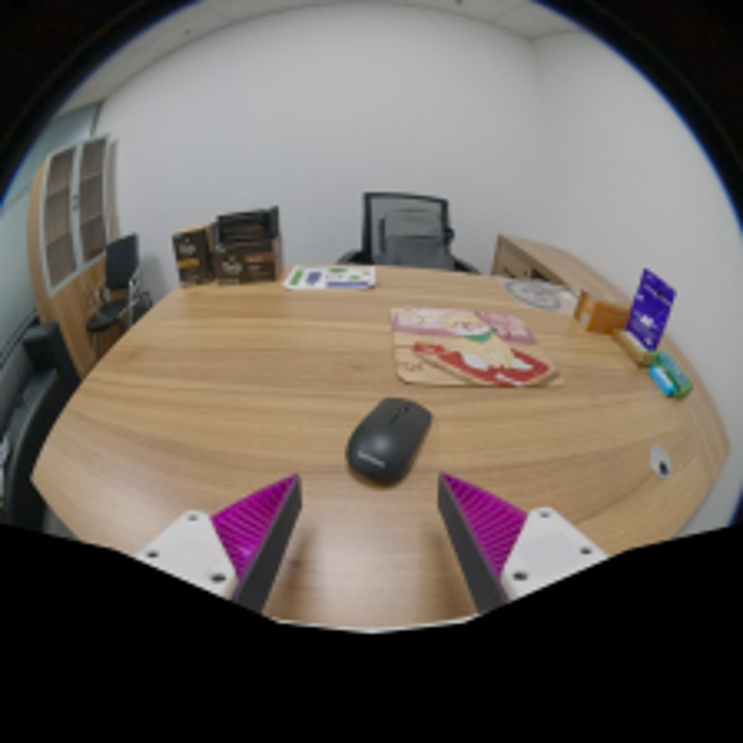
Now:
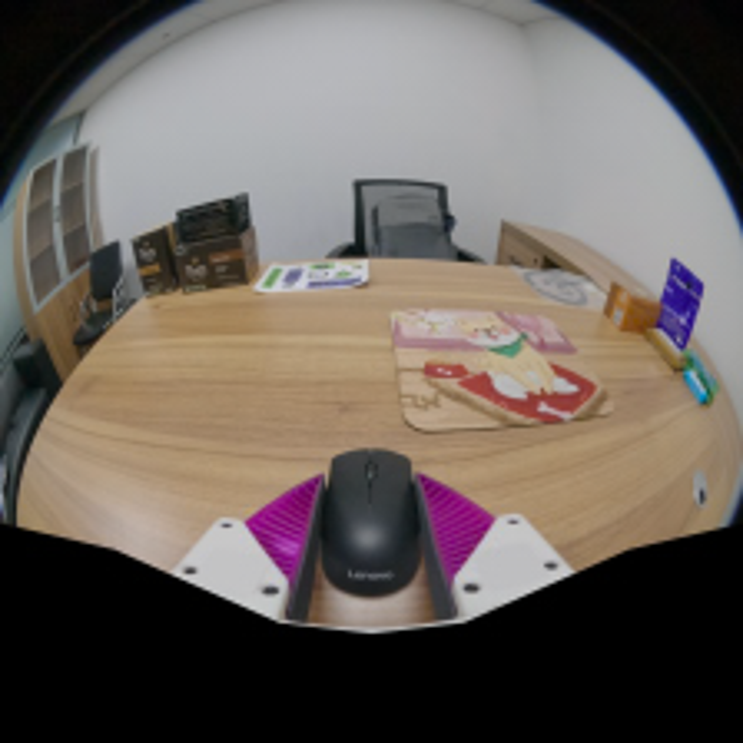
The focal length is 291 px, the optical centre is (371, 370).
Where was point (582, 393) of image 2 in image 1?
[535, 370]
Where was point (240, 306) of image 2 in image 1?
[272, 298]
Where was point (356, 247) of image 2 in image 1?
[364, 254]
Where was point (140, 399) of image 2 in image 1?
[194, 361]
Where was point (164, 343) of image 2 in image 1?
[209, 322]
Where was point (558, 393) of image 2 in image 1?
[515, 369]
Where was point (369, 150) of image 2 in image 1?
[379, 164]
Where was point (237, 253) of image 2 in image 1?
[268, 255]
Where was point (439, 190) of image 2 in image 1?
[441, 205]
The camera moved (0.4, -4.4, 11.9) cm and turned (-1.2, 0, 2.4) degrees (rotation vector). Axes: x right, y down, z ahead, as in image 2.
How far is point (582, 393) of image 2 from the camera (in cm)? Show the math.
Match in image 1: (535, 370)
Lens distortion: too large to triangulate
Depth by eye ≈ 26.8 cm
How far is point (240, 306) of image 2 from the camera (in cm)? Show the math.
Match in image 1: (272, 298)
Lens distortion: too large to triangulate
Depth by eye ≈ 41.6 cm
